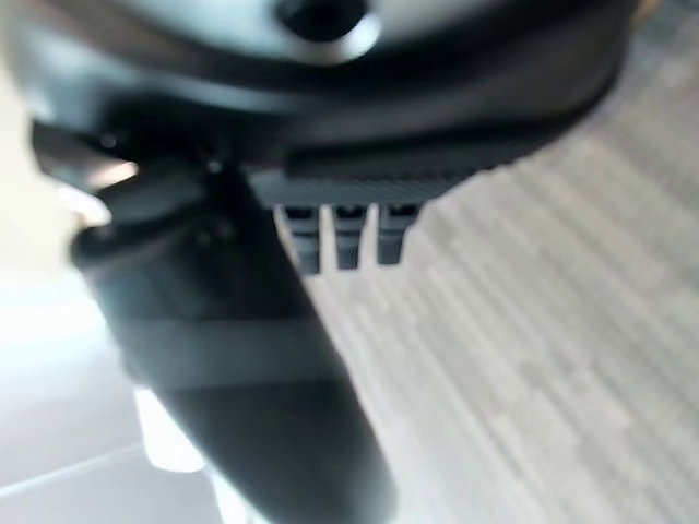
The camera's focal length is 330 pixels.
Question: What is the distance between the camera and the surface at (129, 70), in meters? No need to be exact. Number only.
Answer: 0.05

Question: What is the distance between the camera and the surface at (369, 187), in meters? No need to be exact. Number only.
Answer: 0.07

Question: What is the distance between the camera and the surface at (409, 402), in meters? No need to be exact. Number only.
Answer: 1.07

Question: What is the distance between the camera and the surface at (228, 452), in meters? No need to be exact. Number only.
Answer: 0.06

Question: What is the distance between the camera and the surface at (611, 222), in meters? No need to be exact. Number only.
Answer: 0.58

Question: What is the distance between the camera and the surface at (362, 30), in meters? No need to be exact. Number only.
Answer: 0.04

